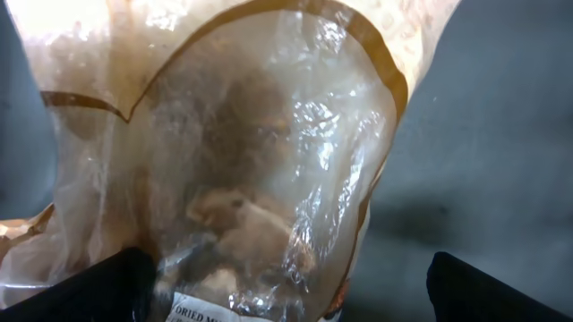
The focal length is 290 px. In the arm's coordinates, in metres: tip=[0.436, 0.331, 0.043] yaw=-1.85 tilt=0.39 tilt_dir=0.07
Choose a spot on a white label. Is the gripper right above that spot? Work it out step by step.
White label: at (195, 305)
Where the gripper would land: (284, 264)
Gap right in the picture ≈ -0.025 m
Gap up in the picture ≈ -0.009 m
Picture right, in the arm's axes = (cos(yaw), sin(yaw)) = (cos(-1.85), sin(-1.85)) = (-0.276, -0.961)
Picture up, in the arm's axes = (-sin(yaw), cos(yaw)) = (0.961, -0.276)
Move = gap right × picture right + gap up × picture up = -0.025 × (-0.276, -0.961) + (-0.009) × (0.961, -0.276) = (-0.002, 0.027) m
New position = tip + move = (0.436, 0.331) + (-0.002, 0.027) = (0.434, 0.358) m
Distance to move = √((-0.002)² + 0.027²) = 0.027 m
Lined up (within 0.02 m)? 0.027 ≥ 0.02, so no
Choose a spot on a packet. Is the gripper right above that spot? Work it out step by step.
Packet: at (226, 102)
Where the gripper would land: (284, 264)
Gap right in the picture ≈ -0.021 m
Gap up in the picture ≈ 0.052 m
Picture right, in the arm's axes = (cos(yaw), sin(yaw)) = (cos(-1.85), sin(-1.85)) = (-0.276, -0.961)
Picture up, in the arm's axes = (-sin(yaw), cos(yaw)) = (0.961, -0.276)
Move = gap right × picture right + gap up × picture up = -0.021 × (-0.276, -0.961) + 0.052 × (0.961, -0.276) = (0.056, 0.006) m
New position = tip + move = (0.436, 0.331) + (0.056, 0.006) = (0.492, 0.337) m
Distance to move = √(0.056² + 0.006²) = 0.056 m
Lined up (within 0.02 m)? 0.056 ≥ 0.02, so no
